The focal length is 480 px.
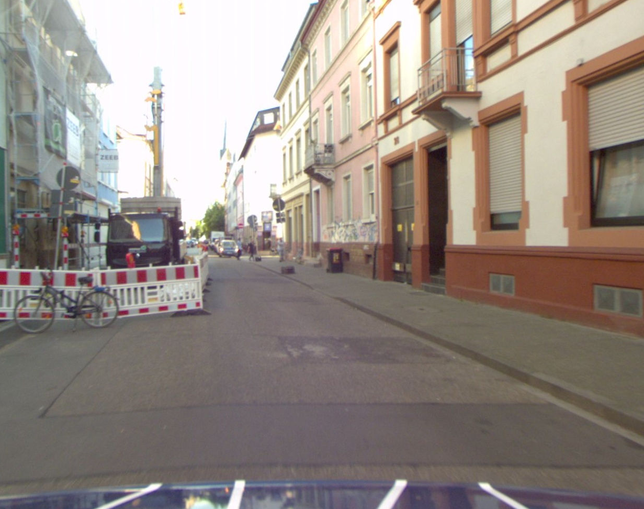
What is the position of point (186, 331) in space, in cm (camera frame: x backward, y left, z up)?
(-858, 258, -144)

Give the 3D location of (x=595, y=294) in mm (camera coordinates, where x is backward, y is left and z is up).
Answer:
(-7867, -3900, -574)

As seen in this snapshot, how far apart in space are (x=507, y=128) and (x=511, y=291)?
3.19 meters

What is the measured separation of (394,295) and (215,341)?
6713 millimetres

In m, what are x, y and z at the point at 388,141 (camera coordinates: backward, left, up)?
(-15.50, -1.91, 3.57)

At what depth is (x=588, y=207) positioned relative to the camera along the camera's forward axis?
8198 mm

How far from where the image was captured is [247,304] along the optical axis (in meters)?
12.0

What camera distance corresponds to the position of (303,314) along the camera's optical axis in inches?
421

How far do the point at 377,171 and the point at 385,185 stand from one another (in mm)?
705

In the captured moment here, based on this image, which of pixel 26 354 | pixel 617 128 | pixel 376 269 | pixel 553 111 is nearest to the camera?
pixel 26 354

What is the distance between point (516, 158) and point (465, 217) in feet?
5.98

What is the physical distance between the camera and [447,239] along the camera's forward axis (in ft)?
39.4

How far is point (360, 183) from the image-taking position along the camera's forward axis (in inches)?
713

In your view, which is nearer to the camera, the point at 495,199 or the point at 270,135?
the point at 495,199

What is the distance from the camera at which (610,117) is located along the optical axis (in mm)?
7844

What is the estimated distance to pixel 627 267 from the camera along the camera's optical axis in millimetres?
7252

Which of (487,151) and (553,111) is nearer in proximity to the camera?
(553,111)

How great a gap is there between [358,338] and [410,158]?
7312mm

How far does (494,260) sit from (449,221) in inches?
75.7

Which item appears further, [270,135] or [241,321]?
[270,135]

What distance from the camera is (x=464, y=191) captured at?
37.0 feet

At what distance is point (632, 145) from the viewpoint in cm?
753

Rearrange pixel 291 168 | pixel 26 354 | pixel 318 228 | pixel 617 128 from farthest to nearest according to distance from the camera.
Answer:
pixel 291 168 → pixel 318 228 → pixel 617 128 → pixel 26 354
